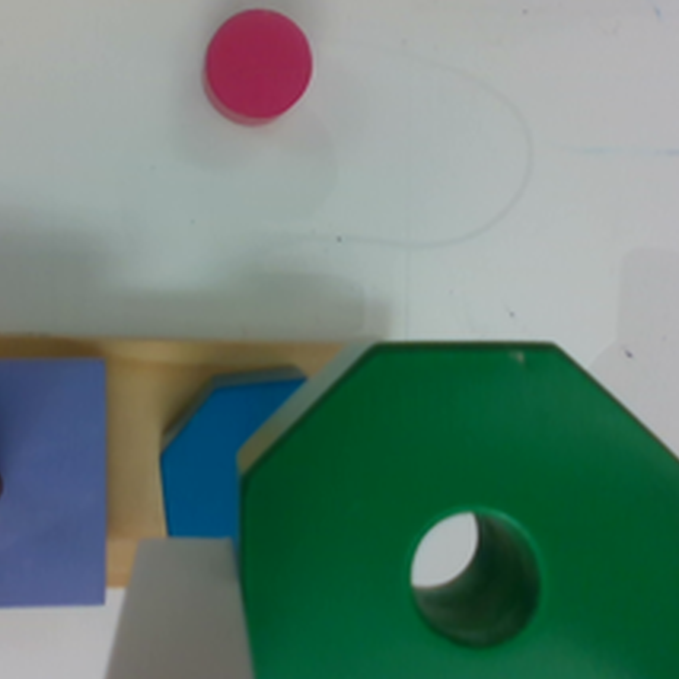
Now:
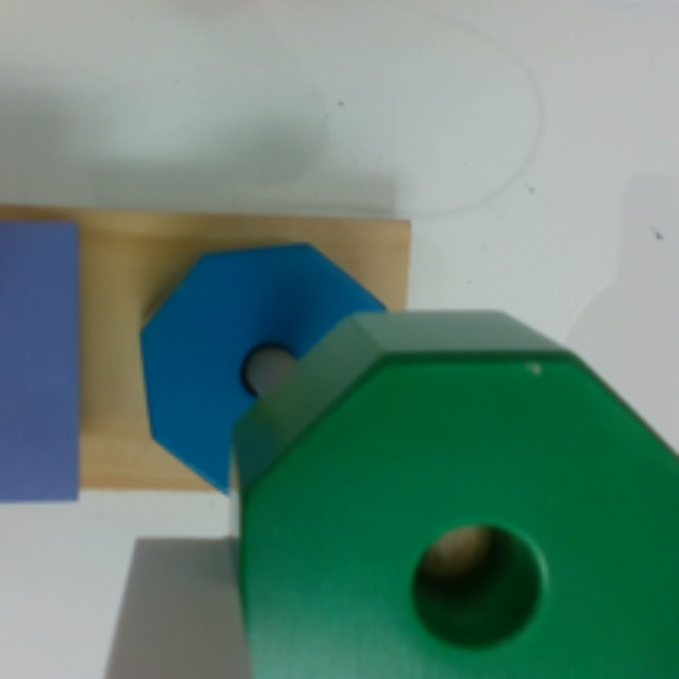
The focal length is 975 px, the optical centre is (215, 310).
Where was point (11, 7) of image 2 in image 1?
[46, 161]
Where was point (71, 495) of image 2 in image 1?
[100, 595]
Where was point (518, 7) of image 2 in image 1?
[495, 153]
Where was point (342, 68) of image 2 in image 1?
[339, 208]
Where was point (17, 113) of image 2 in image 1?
[51, 251]
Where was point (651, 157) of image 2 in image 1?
[620, 283]
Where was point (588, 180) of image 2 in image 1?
[562, 304]
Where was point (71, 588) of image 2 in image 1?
[99, 674]
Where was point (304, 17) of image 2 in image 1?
[304, 164]
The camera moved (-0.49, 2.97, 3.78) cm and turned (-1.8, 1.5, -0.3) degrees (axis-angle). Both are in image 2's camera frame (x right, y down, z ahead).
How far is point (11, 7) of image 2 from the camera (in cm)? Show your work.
Match in image 1: (46, 161)
Lens distortion: small
With the camera's turn undone = (46, 161) rotated by (1.8, -1.5, 0.3) degrees = (19, 128)
Disparity in y = 128 - 7 = 121 px
Pixels from centre = 128 - 310 = -182 px
Depth = (focal length * move down - pixels from centre * move ahead) / disparity = (975 * 2.97 - (-182) * 3.78) / 121 = (2895.75 - (-687.96)) / 121 = 3583.71 / 121 = 29.6 cm
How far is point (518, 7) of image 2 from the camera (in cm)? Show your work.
Match in image 1: (495, 153)
Lens distortion: small
With the camera's turn undone = (495, 153) rotated by (1.8, -1.5, 0.3) degrees = (470, 124)
Disparity in y = 124 - 7 = 117 px
Pixels from centre = 124 - 310 = -186 px
Depth = (focal length * move down - pixels from centre * move ahead) / disparity = (975 * 2.97 - (-186) * 3.78) / 117 = (2895.75 - (-703.08)) / 117 = 3598.83 / 117 = 30.8 cm
